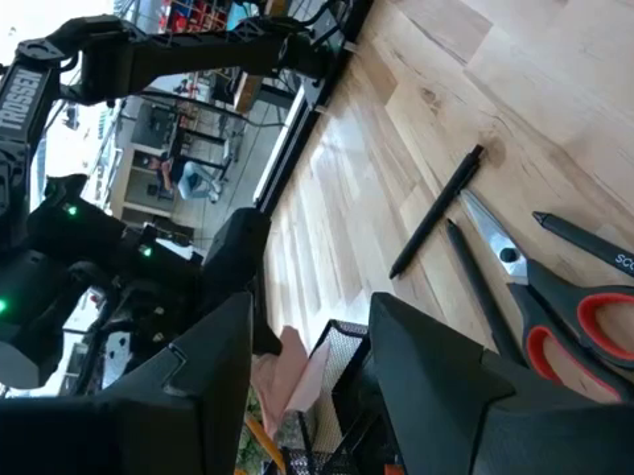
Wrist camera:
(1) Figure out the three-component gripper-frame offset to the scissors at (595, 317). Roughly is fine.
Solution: 158 millimeters to the right, 61 millimeters down, 104 millimeters forward.
